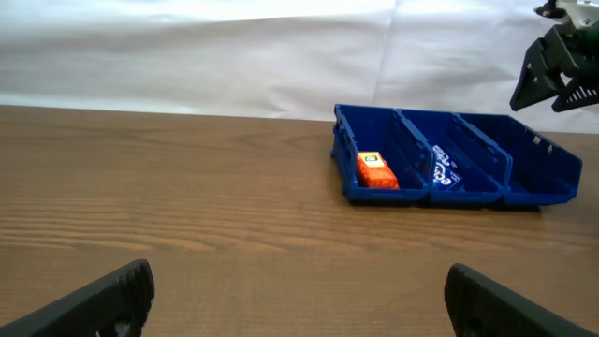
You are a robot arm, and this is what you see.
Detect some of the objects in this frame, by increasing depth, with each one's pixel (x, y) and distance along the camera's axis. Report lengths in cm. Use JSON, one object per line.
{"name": "orange box", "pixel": [372, 170], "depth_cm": 38.5}
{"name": "blue snack package", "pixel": [445, 179], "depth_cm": 40.9}
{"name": "blue plastic bin", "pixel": [482, 166], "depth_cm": 41.0}
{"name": "blue plastic bin", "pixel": [543, 171], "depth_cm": 42.1}
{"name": "blue snack package", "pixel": [441, 155], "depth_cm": 44.8}
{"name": "blue plastic bin", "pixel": [357, 128], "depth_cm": 49.0}

